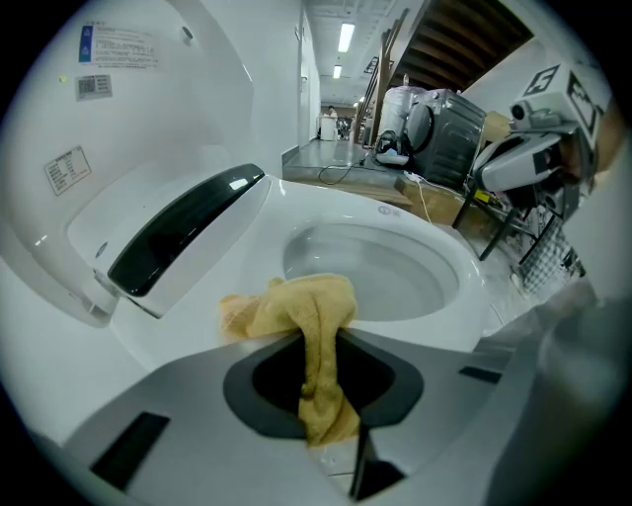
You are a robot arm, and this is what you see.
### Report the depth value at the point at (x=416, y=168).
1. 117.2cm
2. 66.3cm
1.

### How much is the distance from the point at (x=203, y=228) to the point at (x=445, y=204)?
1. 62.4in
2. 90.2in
1.

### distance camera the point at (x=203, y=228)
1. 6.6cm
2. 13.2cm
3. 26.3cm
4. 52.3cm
2.

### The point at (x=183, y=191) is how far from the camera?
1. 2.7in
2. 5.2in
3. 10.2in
2.

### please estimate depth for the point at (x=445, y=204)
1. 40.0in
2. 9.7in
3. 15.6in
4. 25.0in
1.

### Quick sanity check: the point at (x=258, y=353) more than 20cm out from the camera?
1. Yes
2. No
2.

